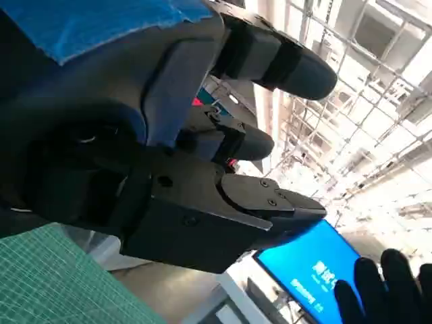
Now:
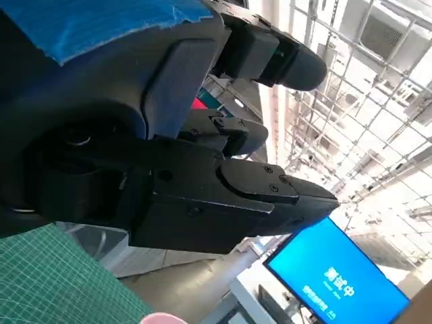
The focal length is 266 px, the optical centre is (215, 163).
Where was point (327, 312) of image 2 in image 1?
[314, 304]
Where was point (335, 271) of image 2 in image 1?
[323, 265]
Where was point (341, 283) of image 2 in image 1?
[328, 277]
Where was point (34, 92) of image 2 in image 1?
on the gripper
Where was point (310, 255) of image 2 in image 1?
[299, 249]
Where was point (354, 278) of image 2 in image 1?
[341, 272]
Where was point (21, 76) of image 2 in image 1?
on the gripper
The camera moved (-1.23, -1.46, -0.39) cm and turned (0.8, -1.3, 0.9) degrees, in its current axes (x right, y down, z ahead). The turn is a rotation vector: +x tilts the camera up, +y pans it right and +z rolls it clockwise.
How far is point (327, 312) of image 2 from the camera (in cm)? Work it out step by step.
Same point in image 1: (314, 304)
Lens distortion: small
Without the rotation = (314, 304) rotated by (-0.8, 1.3, -0.9) degrees = (324, 308)
Disparity in y = 308 − 312 = -4 px, too small to triangulate
Estimated depth ≈ 103.7 cm
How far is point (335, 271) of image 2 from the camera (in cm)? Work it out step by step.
Same point in image 1: (323, 265)
Lens distortion: small
Without the rotation = (323, 265) rotated by (-0.8, 1.3, -0.9) degrees = (332, 269)
Disparity in x = 332 − 335 = -3 px, too small to triangulate
Estimated depth ≈ 109.6 cm
